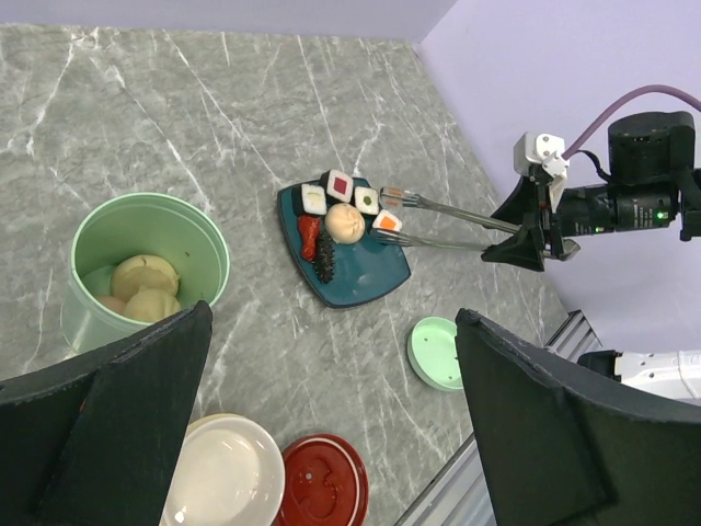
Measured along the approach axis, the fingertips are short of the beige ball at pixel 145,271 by 15.6 cm.
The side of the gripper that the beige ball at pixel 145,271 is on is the left.
